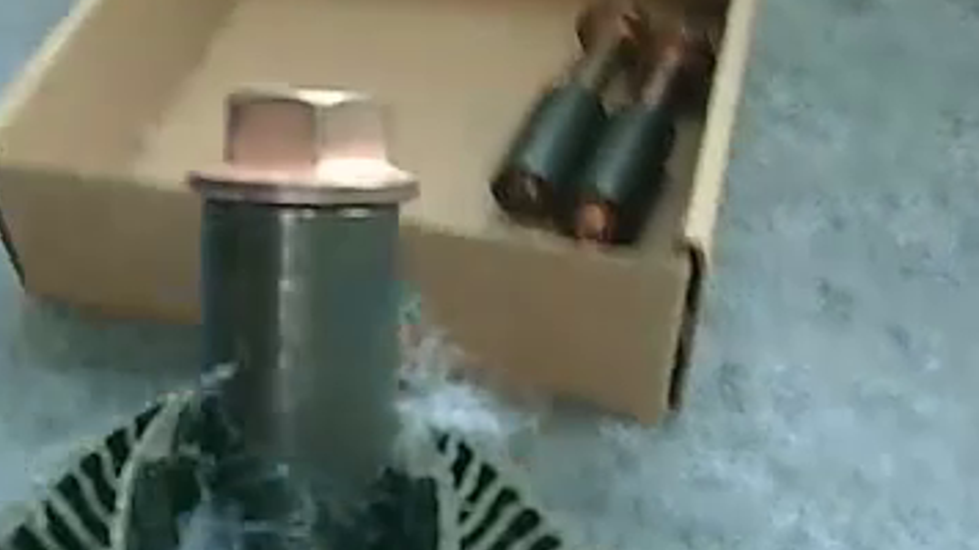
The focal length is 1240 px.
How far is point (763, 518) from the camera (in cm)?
23.7
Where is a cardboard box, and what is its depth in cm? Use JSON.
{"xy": [127, 235], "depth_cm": 26.2}
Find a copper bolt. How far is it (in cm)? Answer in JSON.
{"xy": [312, 141], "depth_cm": 10.7}
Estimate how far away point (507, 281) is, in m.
0.24
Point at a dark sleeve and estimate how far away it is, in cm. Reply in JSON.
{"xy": [309, 317], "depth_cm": 10.7}
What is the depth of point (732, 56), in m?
0.26
